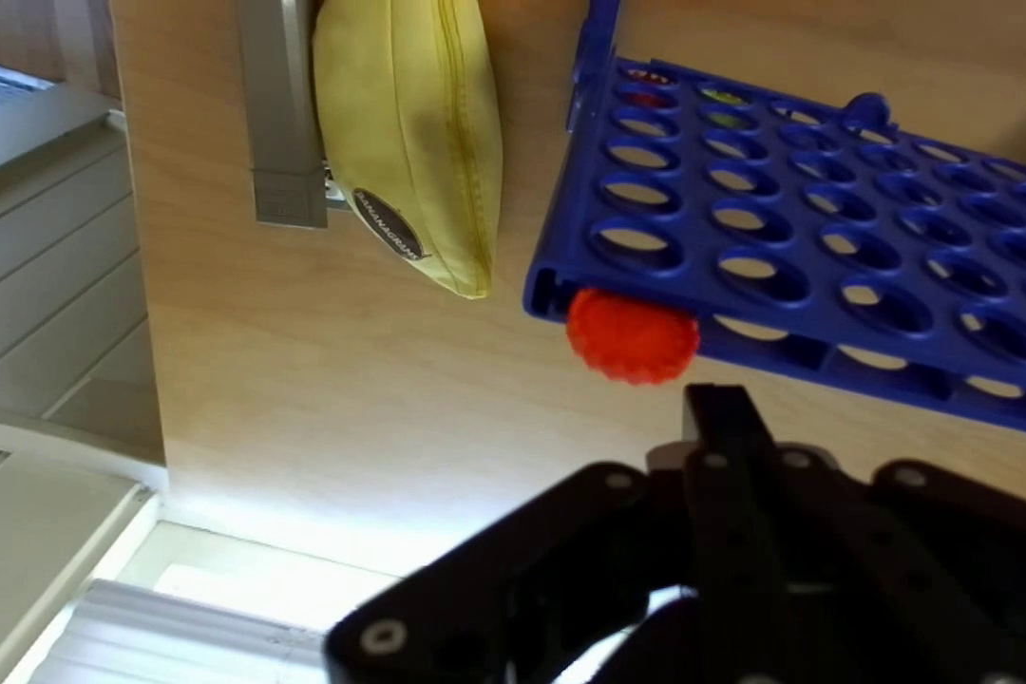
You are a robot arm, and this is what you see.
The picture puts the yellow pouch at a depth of 36.8 cm.
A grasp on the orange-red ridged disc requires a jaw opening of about 2.0 cm.
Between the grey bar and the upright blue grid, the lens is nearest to the upright blue grid.
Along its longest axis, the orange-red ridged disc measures 3.1 cm.
